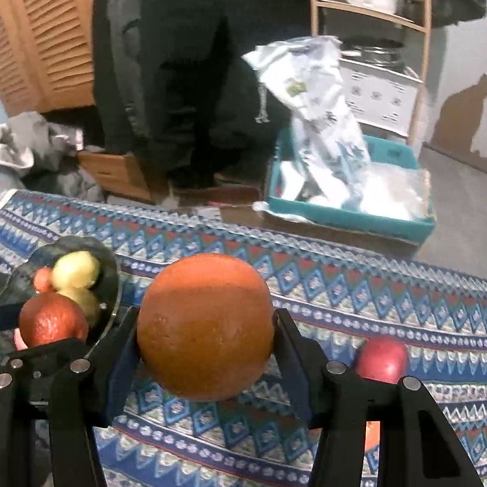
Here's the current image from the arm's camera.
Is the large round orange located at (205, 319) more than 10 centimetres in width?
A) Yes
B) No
B)
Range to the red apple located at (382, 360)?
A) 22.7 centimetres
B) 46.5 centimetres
A)
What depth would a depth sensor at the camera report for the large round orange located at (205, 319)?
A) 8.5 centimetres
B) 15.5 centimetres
A)
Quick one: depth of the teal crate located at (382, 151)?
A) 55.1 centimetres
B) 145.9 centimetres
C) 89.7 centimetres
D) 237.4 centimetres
A)
